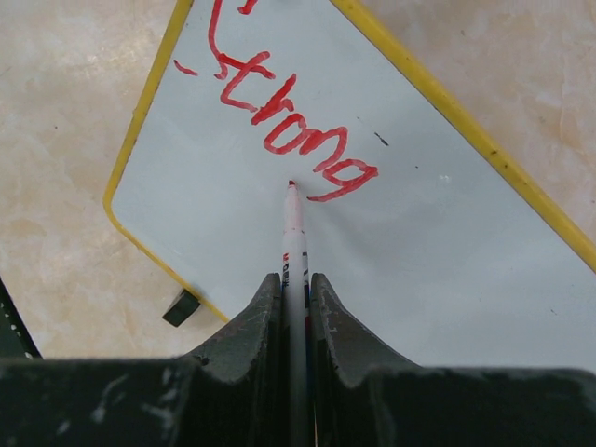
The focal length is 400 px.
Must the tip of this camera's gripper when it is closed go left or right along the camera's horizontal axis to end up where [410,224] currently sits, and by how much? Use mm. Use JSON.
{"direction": "right", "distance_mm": 49}

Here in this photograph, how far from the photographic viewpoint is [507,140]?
333 millimetres

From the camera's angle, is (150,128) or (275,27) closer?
(275,27)

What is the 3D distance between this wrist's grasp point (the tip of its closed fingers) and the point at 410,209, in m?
0.061

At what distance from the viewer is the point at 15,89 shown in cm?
28.5

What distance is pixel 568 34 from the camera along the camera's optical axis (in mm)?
337

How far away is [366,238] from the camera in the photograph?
19.4 cm

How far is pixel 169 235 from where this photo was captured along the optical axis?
255mm

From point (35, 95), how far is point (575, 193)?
43.7 cm

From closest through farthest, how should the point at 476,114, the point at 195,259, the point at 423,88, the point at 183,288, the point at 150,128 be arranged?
1. the point at 423,88
2. the point at 150,128
3. the point at 195,259
4. the point at 183,288
5. the point at 476,114

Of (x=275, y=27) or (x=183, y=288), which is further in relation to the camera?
(x=183, y=288)

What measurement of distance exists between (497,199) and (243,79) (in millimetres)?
113

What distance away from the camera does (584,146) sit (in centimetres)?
34.2

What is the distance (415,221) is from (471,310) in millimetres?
56

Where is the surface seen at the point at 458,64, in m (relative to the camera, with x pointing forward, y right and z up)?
(0.326, 0.132, 0.130)

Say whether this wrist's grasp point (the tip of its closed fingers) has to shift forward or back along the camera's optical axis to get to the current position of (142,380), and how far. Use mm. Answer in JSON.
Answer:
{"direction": "back", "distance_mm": 116}

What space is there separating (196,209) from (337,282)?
0.090 meters

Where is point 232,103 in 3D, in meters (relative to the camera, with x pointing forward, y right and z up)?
(0.178, -0.029, 0.052)

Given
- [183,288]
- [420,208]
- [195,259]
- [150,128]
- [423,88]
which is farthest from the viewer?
[183,288]

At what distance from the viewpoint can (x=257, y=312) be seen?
100 millimetres

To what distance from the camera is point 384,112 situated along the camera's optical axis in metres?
0.152

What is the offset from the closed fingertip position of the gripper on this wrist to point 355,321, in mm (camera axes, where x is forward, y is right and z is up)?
(-54, 13, -2)

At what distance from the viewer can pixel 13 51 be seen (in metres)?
0.285

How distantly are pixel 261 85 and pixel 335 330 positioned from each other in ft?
0.375

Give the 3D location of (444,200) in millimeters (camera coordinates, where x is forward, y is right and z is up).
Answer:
(163, 60, 9)

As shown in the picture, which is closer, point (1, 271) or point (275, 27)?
point (275, 27)
